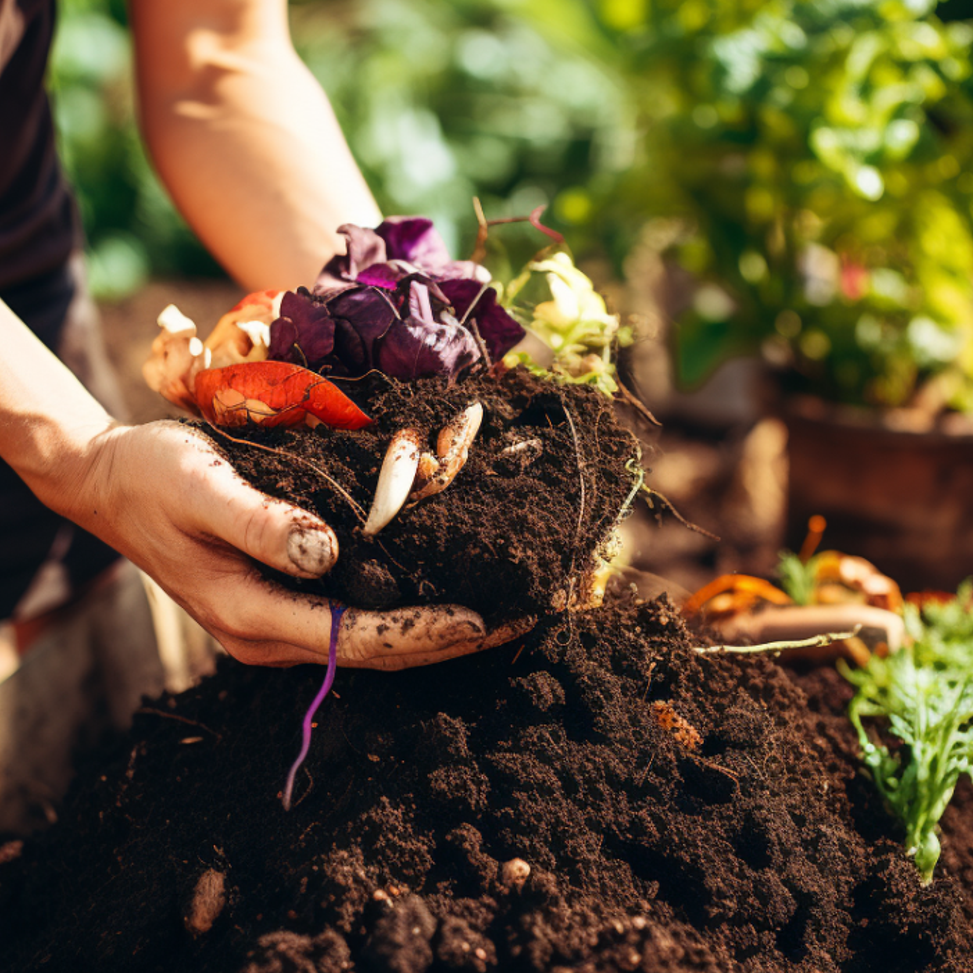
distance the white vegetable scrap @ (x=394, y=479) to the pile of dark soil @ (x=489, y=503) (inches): 1.6
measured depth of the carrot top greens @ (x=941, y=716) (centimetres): 58.3
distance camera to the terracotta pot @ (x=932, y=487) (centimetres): 91.1
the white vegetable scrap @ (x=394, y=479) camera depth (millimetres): 523
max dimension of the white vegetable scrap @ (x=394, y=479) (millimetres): 45
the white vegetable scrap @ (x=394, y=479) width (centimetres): 1.3
